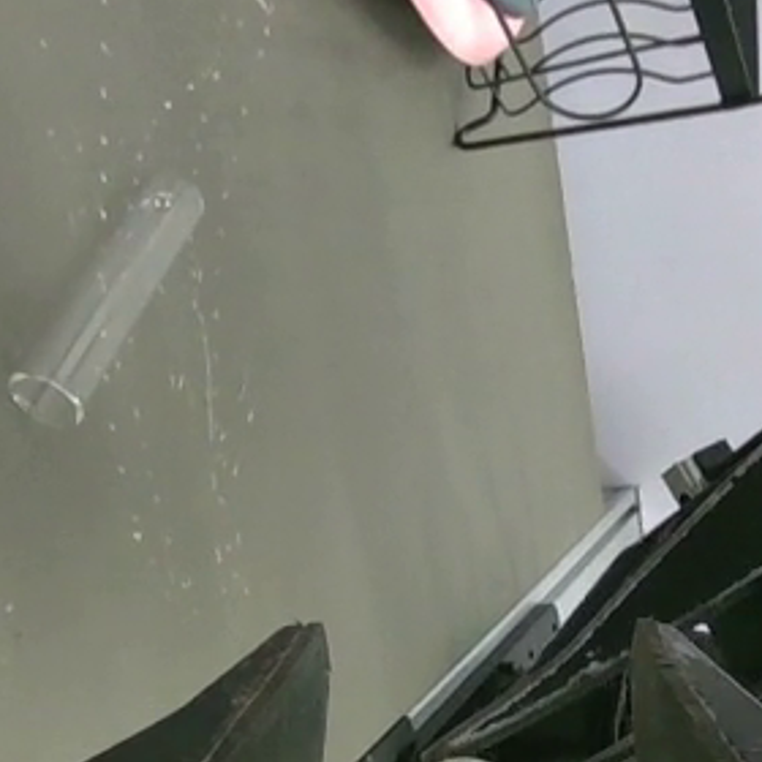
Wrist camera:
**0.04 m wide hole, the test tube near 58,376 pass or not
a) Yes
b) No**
a

